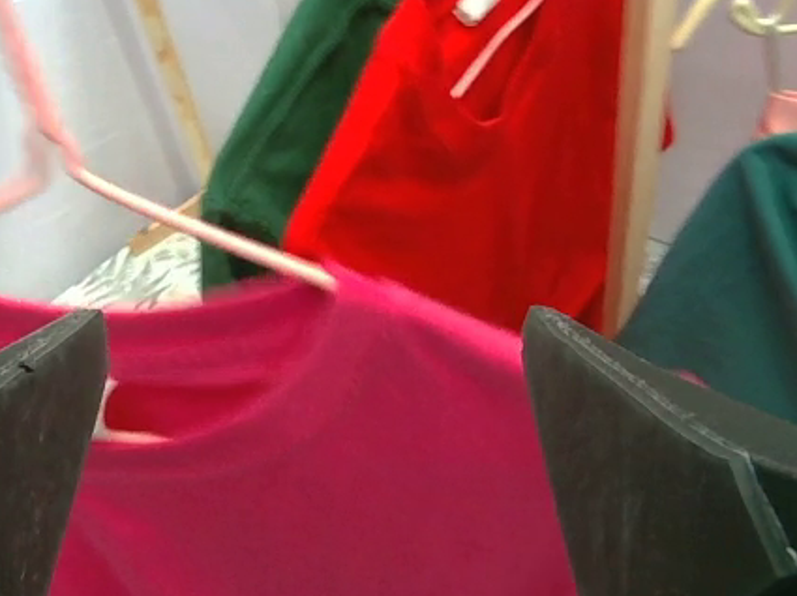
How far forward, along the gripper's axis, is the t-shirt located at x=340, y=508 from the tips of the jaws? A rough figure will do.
1 centimetre

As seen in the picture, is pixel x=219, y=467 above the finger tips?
no

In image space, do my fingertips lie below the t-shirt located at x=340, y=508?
no

